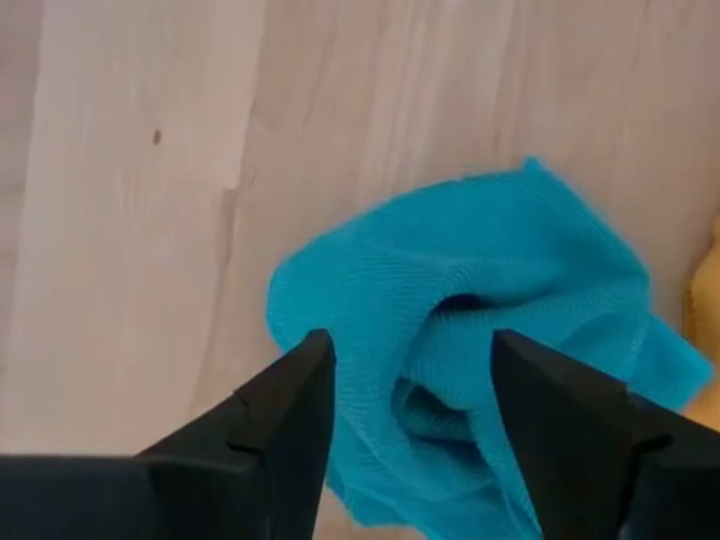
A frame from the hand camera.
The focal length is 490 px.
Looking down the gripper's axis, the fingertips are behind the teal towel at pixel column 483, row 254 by 5.6 cm.
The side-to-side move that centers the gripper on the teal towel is 2.8 cm right.
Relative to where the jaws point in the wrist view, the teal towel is 0.7 cm up.
